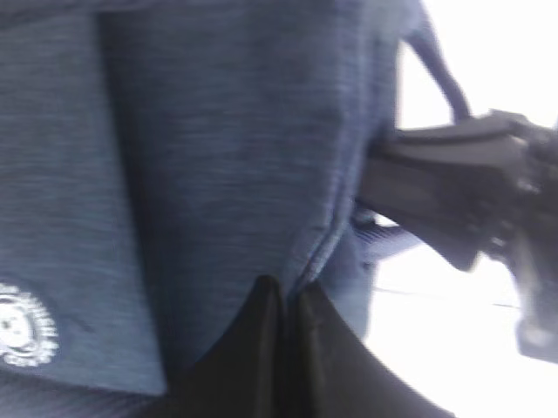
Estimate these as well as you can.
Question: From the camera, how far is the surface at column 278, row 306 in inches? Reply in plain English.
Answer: The surface at column 278, row 306 lies at roughly 4.0 inches from the camera.

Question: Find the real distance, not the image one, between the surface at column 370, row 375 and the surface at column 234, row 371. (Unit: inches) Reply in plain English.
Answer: Going straight from the surface at column 370, row 375 to the surface at column 234, row 371 covers 0.9 inches.

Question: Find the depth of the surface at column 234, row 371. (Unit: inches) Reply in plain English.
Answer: Along the camera's viewing axis, the surface at column 234, row 371 is 2.9 inches out.

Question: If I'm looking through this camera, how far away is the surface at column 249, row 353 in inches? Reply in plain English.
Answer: The surface at column 249, row 353 has a depth from the camera of 3.1 inches.

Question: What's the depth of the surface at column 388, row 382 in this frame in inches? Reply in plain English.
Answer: By my estimate, the surface at column 388, row 382 is 2.8 inches from the camera.

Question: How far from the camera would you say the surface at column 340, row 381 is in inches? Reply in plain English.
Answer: The range from the camera to the surface at column 340, row 381 is 2.8 inches.

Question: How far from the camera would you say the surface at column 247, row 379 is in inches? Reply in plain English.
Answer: In camera coordinates, the surface at column 247, row 379 has a depth of 2.8 inches.

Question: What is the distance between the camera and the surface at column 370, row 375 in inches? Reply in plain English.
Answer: By my estimate, the surface at column 370, row 375 is 2.9 inches from the camera.

